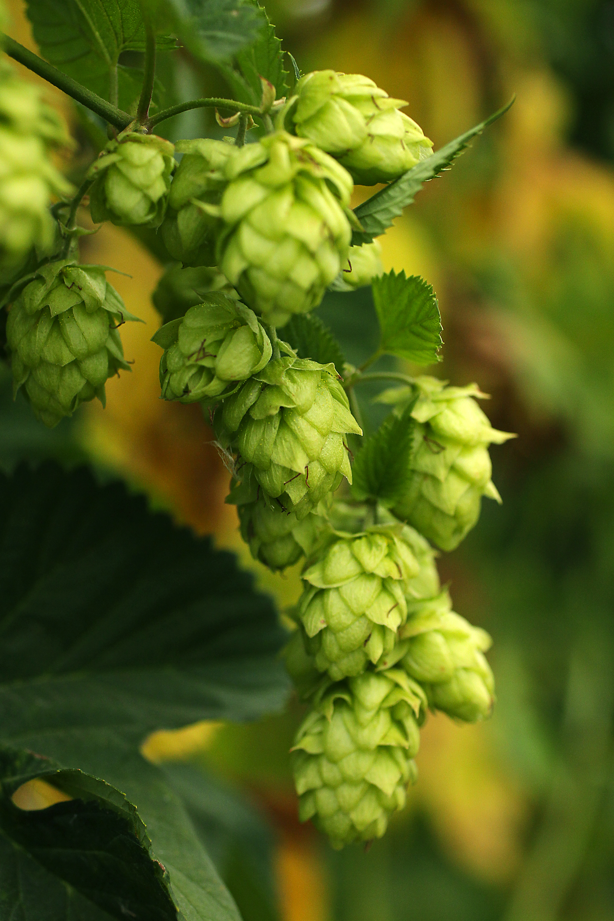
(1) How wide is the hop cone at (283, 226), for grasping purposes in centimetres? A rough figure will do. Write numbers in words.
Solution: two centimetres
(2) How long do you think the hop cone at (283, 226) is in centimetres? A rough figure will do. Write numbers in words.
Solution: four centimetres
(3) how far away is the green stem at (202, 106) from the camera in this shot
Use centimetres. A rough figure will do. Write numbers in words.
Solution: twenty-six centimetres
